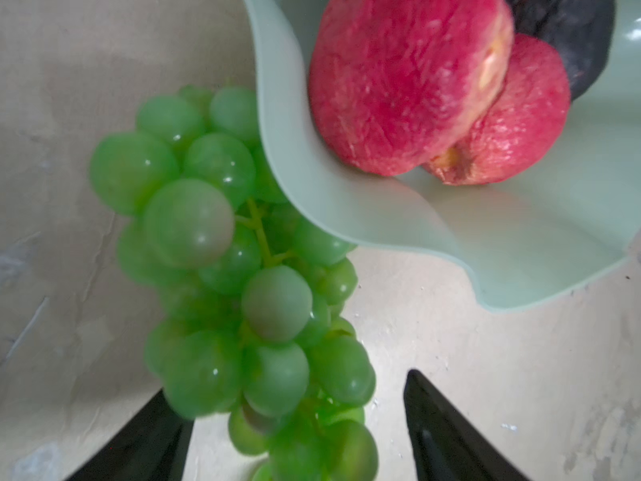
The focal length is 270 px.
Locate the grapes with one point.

<196, 221>

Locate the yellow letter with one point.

No yellow letter in this image.

